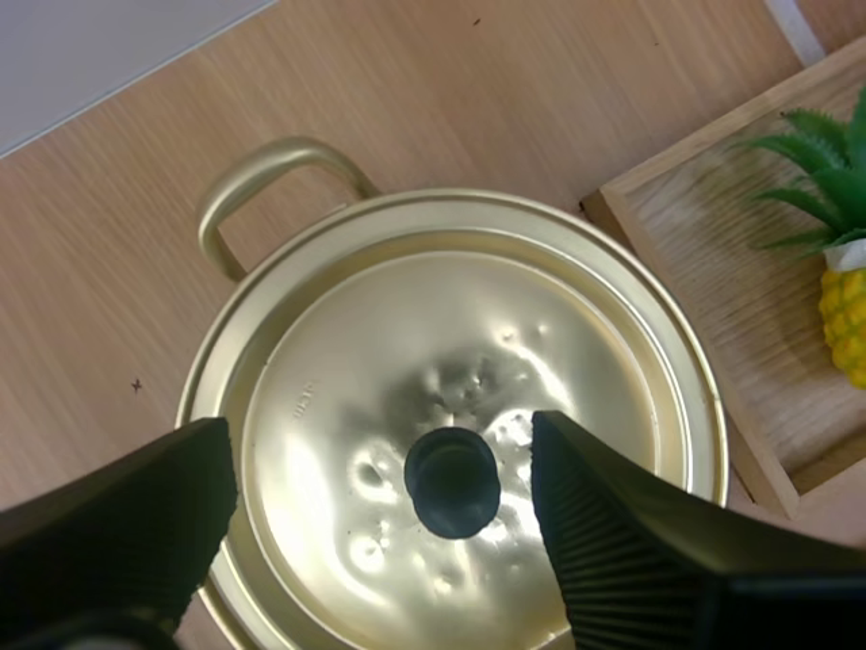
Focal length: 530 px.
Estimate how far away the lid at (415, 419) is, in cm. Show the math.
Real span ~ 16.8 cm
Edge pixels: (180, 421), (721, 417)
Apparent span = sqrt((721 - 180)**2 + (421 - 417)**2) = 541 px
Distance from the camera = focal length * real span / apparent span = 530 * 16.8 / 541 = 16.5 cm
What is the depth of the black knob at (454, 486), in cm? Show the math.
Real span ~ 3.0 cm
Edge pixels: (436, 429), (471, 535)
Apparent span = sqrt((471 - 436)**2 + (535 - 429)**2) = 112 px
Distance from the camera = focal length * real span / apparent span = 530 * 3.0 / 112 = 14.2 cm
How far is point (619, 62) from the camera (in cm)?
24.2
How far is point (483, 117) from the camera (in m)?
0.24
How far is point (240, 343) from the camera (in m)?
0.16
